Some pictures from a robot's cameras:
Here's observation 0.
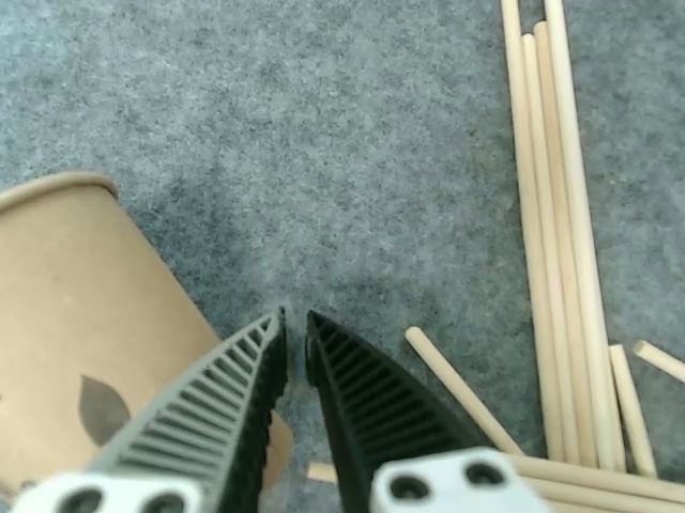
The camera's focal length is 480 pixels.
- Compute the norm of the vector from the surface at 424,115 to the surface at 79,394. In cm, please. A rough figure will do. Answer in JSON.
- {"answer_cm": 14}
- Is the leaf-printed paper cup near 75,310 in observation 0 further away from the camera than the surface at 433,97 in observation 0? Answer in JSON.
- {"answer": false}
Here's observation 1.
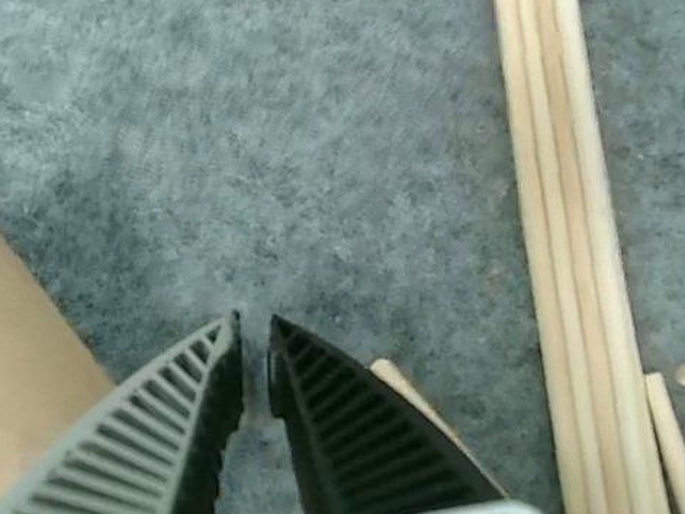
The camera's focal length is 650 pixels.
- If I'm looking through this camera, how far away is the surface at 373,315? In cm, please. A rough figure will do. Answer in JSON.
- {"answer_cm": 17}
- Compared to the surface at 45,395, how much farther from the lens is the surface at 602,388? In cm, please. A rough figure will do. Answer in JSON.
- {"answer_cm": 6}
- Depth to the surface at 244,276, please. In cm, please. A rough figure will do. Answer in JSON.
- {"answer_cm": 17}
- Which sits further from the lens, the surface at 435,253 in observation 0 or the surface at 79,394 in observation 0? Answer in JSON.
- {"answer": "surface at 435,253 in observation 0"}
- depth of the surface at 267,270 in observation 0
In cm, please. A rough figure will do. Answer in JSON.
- {"answer_cm": 16}
